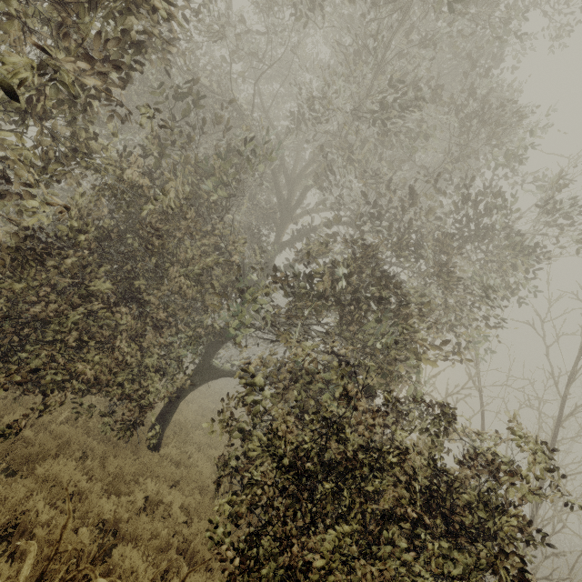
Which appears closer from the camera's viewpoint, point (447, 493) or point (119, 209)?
point (447, 493)

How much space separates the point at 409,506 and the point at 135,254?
6.18 metres

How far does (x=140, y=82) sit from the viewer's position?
7.81m

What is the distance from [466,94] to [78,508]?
50.5 ft

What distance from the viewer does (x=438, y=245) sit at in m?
6.47

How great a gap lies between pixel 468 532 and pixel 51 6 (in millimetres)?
5931

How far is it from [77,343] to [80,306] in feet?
3.51

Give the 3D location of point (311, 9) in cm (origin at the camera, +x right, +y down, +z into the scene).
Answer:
(44, -601, 621)

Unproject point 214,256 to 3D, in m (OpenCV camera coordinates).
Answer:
(-1.45, -0.64, 5.50)

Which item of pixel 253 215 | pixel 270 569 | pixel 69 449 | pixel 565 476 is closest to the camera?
pixel 270 569

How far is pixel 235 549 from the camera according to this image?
2906 mm

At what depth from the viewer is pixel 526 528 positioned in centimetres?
283

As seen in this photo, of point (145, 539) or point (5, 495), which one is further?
point (145, 539)

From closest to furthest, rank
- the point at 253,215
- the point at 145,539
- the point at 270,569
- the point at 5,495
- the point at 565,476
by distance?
the point at 270,569 → the point at 565,476 → the point at 5,495 → the point at 145,539 → the point at 253,215

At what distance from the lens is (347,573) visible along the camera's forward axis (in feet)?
10.4

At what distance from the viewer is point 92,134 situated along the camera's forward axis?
467 centimetres

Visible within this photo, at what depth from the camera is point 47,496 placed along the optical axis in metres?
4.76

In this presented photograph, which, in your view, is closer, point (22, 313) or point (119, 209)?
point (119, 209)

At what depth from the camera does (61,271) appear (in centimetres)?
434

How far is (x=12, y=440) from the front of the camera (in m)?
5.11

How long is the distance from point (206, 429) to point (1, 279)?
339 inches

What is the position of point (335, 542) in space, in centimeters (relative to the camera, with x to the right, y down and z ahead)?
(39, 224, 259)

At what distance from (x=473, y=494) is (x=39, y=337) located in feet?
22.9
